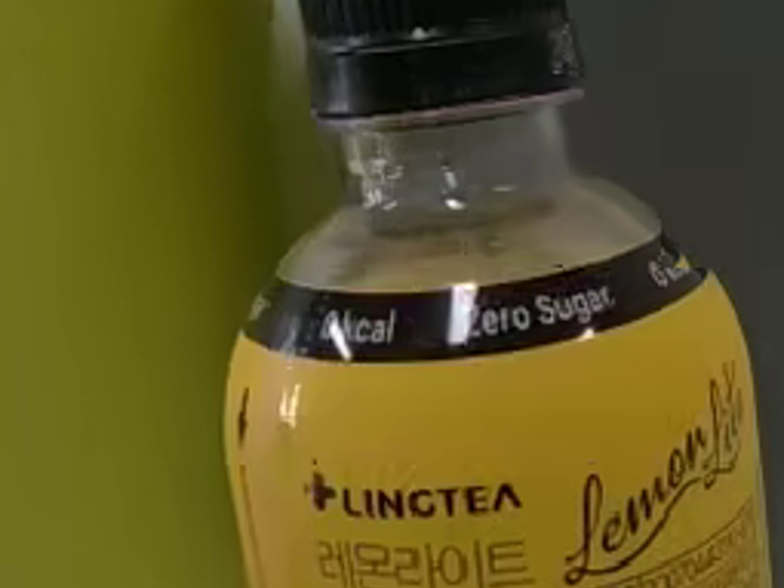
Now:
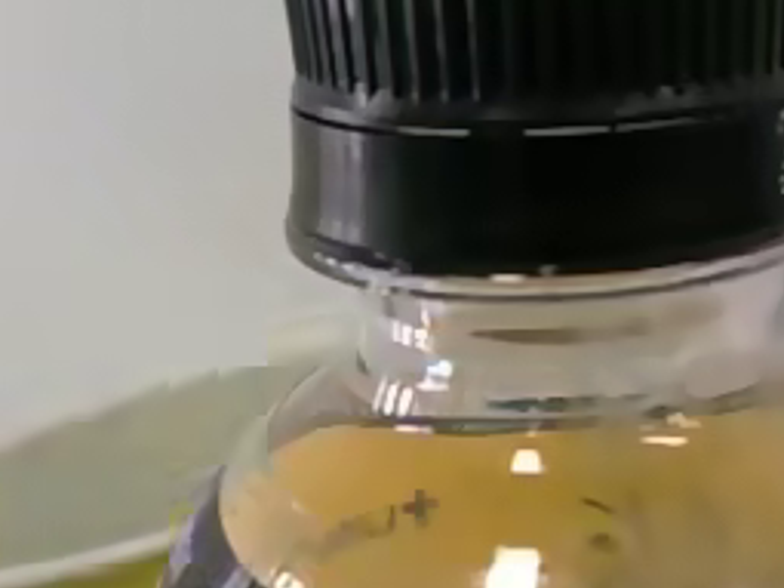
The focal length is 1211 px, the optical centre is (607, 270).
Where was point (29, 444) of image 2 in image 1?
out of view
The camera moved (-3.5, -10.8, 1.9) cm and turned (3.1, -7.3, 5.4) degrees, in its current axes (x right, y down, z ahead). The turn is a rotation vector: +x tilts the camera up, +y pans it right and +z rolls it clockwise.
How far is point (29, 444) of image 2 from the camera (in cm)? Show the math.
In image 1: out of view, so can't triangulate
Depth by eye ≈ 42.4 cm
